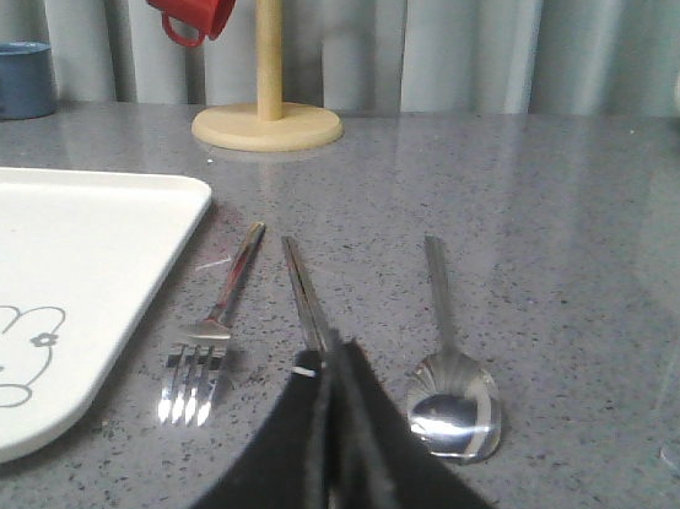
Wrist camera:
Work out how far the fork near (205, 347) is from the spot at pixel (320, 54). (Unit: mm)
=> About 475 mm, straight-line.
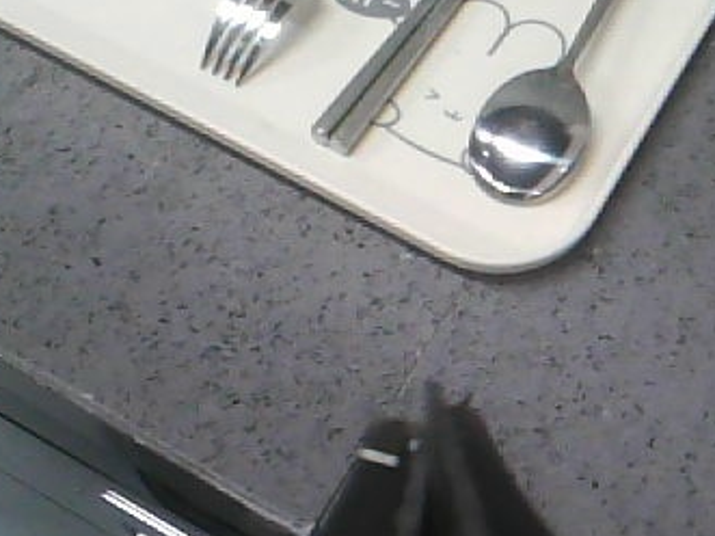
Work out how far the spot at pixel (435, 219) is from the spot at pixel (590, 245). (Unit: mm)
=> About 49 mm, straight-line.
